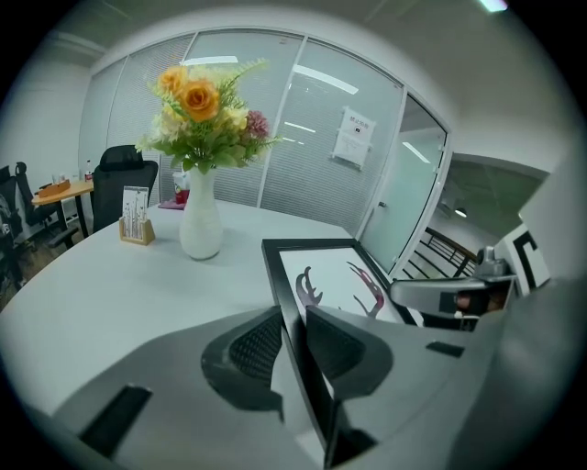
Quick one: depth of the black moulding at (x=297, y=312)?
A. 11.5 cm
B. 6.4 cm
=> A.
From the camera's viewpoint, is the point at (x=321, y=191) closer in than the point at (x=356, y=247)?
A. No
B. Yes
=> A.
Work out how far the point at (x=239, y=183) is from the camera's viewpoint.
A. 223.3 cm
B. 113.0 cm
=> B.
Which is further off, the point at (x=325, y=121) or the point at (x=345, y=347)?
A. the point at (x=345, y=347)
B. the point at (x=325, y=121)
=> B.
Measure the straight-line distance from the black moulding at (x=297, y=312) to the point at (x=359, y=153).
A. 141.2 cm
B. 206.4 cm
C. 301.6 cm
D. 96.6 cm
=> A.
